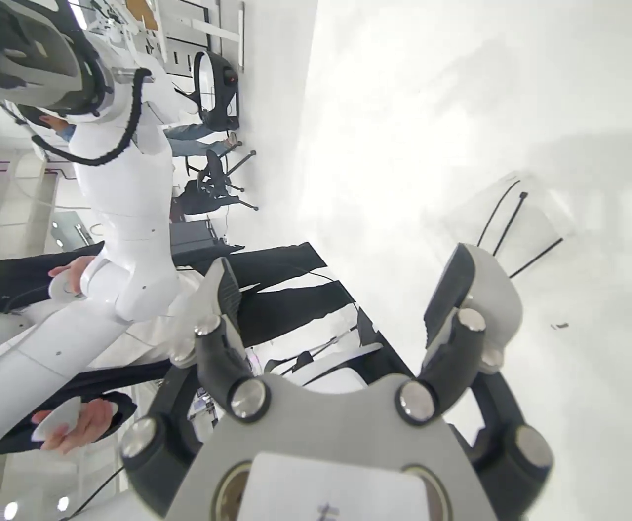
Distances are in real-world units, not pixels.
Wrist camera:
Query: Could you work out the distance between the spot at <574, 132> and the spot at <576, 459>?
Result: 279 millimetres
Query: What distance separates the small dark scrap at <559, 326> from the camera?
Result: 186 millimetres
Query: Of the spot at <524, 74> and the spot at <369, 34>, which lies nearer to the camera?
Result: the spot at <524, 74>
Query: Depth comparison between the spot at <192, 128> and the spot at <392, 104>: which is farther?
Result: the spot at <192, 128>
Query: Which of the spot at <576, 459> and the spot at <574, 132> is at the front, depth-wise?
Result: the spot at <574, 132>
